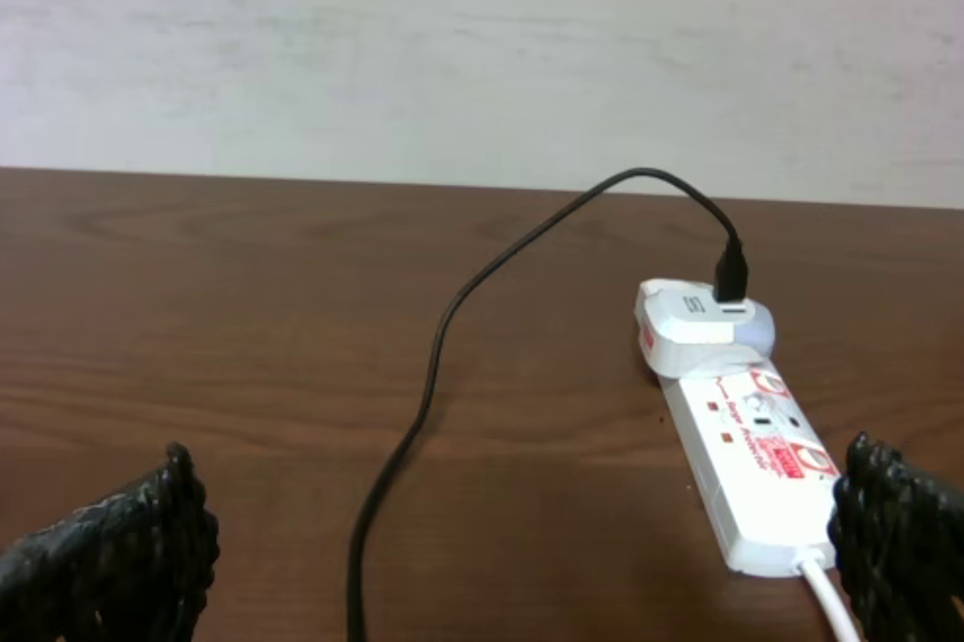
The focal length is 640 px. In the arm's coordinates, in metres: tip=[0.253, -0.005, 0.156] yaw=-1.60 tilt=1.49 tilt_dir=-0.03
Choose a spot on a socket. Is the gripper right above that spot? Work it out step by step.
Socket: pixel (752, 436)
Going straight down, the gripper lands: below the image
Gap right in the image ~ 0.117 m
Gap up in the image ~ 0.162 m
Image right, in the arm's axes = (cos(yaw), sin(yaw)) = (cos(-1.60), sin(-1.60)) = (-0.029, -1.000)
Image up, in the arm's axes = (-sin(yaw), cos(yaw)) = (1.000, -0.029)
Move = gap right * image right + gap up * image up = 0.117 * (-0.029, -1.000) + 0.162 * (1.000, -0.029) = (0.159, -0.122) m
Goal = tip + move = (0.253, -0.005) + (0.159, -0.122) = (0.412, -0.127) m
Length of the move = sqrt(0.159**2 + (-0.122)**2) = 0.200 m
Lined up (within 0.02 m)? 0.200 >= 0.02, so no
